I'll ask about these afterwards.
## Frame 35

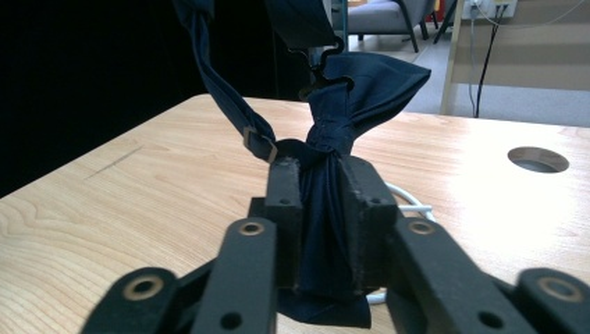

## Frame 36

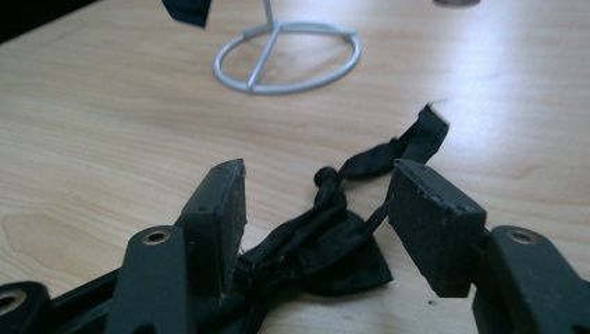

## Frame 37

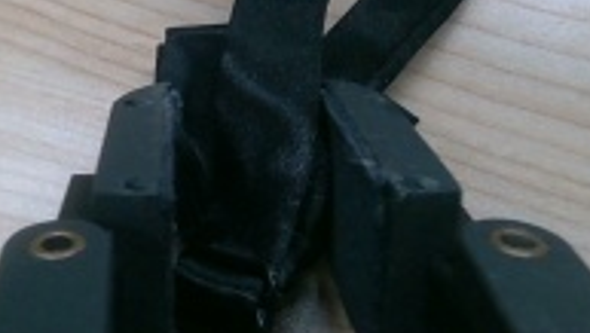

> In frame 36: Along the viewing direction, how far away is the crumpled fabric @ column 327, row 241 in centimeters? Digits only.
12.8
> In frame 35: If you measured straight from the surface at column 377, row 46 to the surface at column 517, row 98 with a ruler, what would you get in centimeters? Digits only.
176.2
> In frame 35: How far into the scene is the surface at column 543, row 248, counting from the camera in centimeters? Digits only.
21.7
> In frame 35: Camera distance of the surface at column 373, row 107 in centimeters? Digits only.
12.1
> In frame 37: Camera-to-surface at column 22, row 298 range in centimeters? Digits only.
5.9
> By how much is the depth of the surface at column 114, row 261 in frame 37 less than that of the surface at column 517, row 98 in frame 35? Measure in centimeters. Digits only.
164.5
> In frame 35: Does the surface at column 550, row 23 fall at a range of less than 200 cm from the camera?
yes
